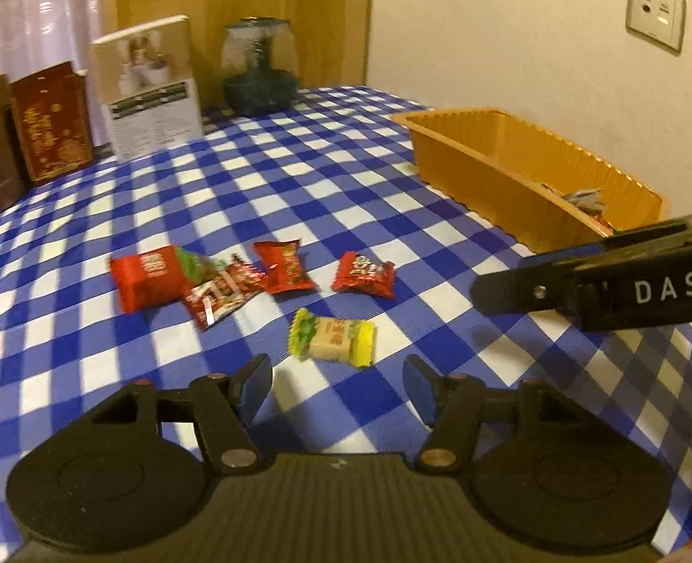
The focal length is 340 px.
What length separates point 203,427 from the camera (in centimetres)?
7.0

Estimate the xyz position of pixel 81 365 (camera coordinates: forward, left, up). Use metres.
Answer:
(0.163, 0.166, -0.054)

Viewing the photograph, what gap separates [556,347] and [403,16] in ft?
2.143

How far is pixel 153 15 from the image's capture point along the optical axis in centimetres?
35.5

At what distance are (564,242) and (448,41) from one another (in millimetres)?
468

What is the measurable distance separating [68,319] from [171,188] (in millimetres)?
186

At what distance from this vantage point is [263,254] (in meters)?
0.225

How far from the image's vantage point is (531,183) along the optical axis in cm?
21.7

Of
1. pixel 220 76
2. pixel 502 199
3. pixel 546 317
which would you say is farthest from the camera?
pixel 220 76

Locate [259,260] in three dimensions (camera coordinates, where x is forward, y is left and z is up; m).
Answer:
(0.240, 0.062, 0.015)

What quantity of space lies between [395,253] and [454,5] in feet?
1.664

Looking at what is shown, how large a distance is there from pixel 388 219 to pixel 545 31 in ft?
1.318

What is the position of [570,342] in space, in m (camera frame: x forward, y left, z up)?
(0.194, -0.153, -0.042)

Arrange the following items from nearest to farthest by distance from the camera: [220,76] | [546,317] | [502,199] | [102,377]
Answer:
[102,377]
[546,317]
[502,199]
[220,76]

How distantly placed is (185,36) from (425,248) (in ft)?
1.309

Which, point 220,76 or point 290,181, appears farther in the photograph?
point 220,76

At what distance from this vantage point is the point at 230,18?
438mm

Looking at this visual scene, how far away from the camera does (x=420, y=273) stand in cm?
23.8

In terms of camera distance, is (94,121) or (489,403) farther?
(94,121)

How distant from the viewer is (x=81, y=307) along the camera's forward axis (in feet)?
0.645

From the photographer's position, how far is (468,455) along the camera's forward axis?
0.061m

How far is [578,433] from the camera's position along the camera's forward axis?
0.059 metres

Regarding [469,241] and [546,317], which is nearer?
[546,317]
